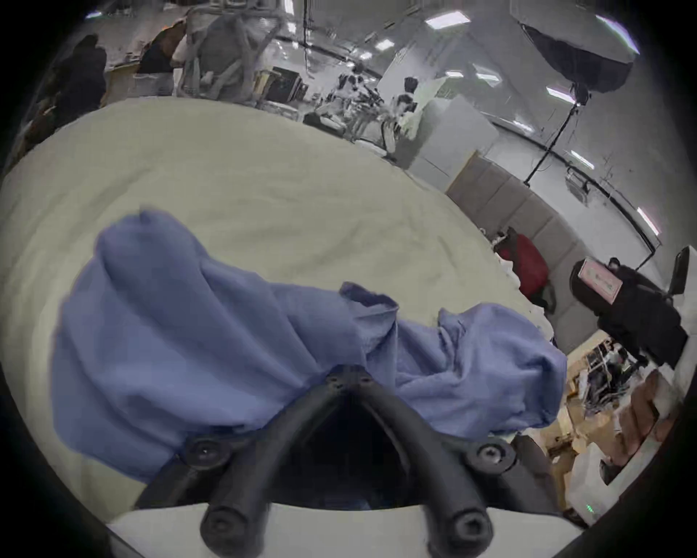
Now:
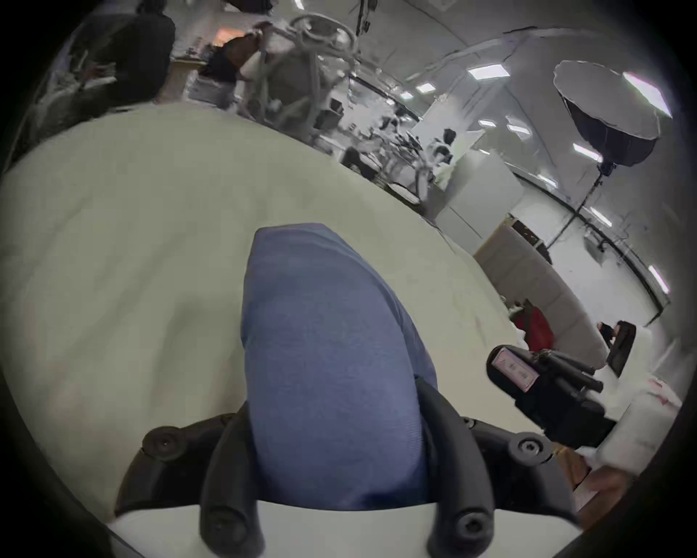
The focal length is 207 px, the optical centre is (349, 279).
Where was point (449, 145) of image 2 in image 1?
[411, 93]
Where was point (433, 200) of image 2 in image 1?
[402, 151]
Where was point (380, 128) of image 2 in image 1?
[338, 87]
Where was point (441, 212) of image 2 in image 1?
[413, 163]
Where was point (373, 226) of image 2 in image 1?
[293, 150]
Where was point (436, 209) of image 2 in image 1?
[407, 160]
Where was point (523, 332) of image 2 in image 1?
[510, 263]
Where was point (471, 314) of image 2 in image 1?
[435, 235]
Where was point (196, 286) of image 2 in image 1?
[65, 220]
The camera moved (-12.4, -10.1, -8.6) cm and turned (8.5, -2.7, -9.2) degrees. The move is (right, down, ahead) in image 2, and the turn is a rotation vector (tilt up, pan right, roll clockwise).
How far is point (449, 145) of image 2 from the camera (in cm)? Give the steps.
Same point in image 1: (411, 93)
Lens distortion: too large to triangulate
Depth by eye ≈ 235.9 cm
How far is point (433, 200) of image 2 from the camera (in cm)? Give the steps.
Same point in image 1: (402, 151)
Lens distortion: too large to triangulate
Depth by eye ≈ 329.1 cm
